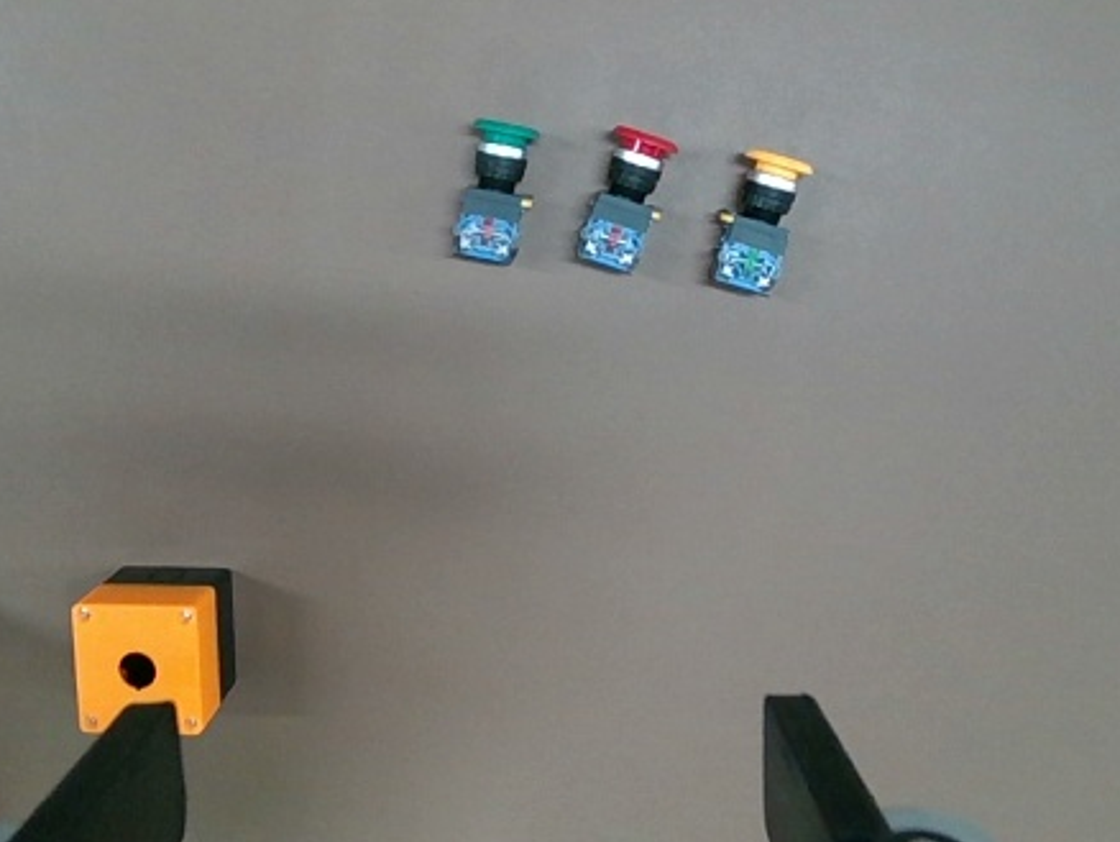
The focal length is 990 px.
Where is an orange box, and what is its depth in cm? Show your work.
Position in the image: (141, 638)
Endpoints: (75, 656), (221, 656)
Apparent size = 221 - 75 = 146 px
Physical size ≈ 8.0 cm
Distance = focal length × physical size / apparent size = 990 × 8.0 / 146 = 54.2 cm
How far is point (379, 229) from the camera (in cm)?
58.4
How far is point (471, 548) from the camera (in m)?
0.611
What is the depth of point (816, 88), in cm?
56.5
